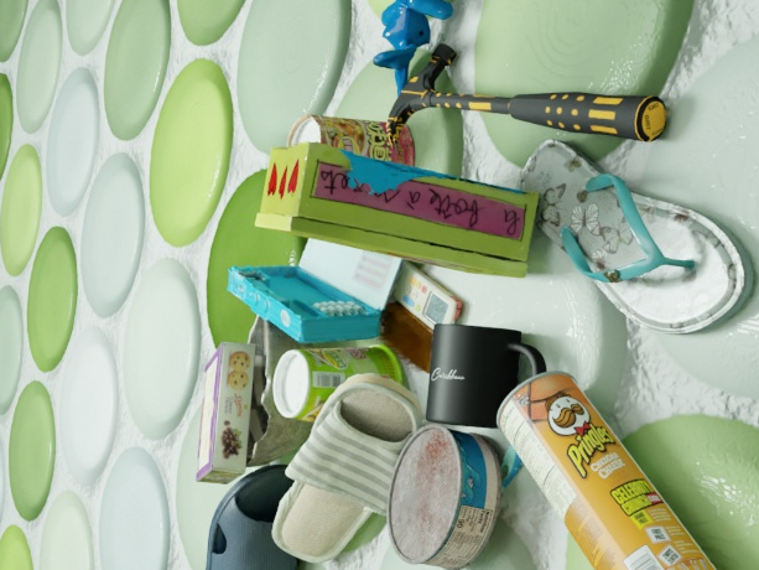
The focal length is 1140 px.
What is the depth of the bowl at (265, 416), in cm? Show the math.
Edge pixels: (263, 318), (262, 466)
Actual size ≈ 16.6 cm
Size in pixels = √((263 - 262)² + (466 - 318)²) = 148 px
Distance from the camera = focal length · actual size / size in pixels = 1140 · 16.6 / 148 = 127.9 cm
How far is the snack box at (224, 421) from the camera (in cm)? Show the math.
Edge pixels: (231, 343), (221, 483)
Actual size ≈ 16.0 cm
Size in pixels = √((231 - 221)² + (483 - 343)²) = 140 px
Distance from the camera = focal length · actual size / size in pixels = 1140 · 16.0 / 140 = 130.3 cm
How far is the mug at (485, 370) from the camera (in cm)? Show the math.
Edge pixels: (428, 370), (546, 370)
Actual size ≈ 10.4 cm
Size in pixels = 546 - 428 = 118 px
Distance from the camera = focal length · actual size / size in pixels = 1140 · 10.4 / 118 = 100.5 cm
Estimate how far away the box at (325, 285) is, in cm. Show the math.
Edge pixels: (227, 274), (384, 309)
Actual size ≈ 17.4 cm
Size in pixels = √((384 - 227)² + (309 - 274)²) = 161 px
Distance from the camera = focal length · actual size / size in pixels = 1140 · 17.4 / 161 = 123.2 cm
